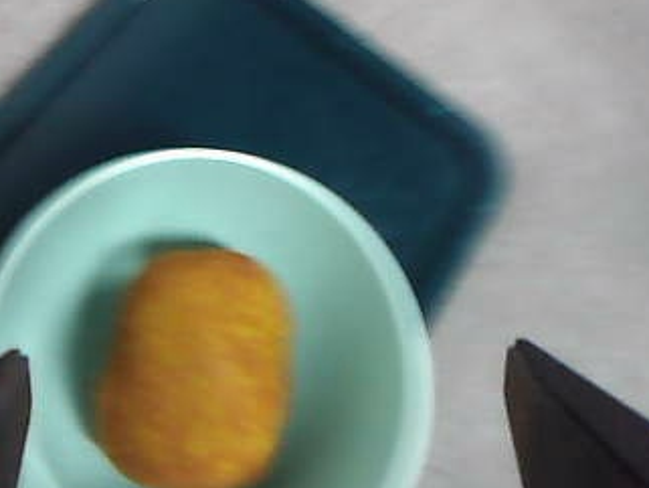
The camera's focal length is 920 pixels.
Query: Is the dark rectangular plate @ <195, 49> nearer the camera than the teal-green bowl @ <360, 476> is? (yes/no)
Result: No.
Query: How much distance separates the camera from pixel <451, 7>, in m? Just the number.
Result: 0.377
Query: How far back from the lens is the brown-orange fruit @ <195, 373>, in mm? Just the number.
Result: 263
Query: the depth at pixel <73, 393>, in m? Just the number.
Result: 0.288
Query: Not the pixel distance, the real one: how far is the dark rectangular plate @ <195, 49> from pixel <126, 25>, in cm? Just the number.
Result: 2.7
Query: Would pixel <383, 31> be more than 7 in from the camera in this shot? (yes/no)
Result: Yes.
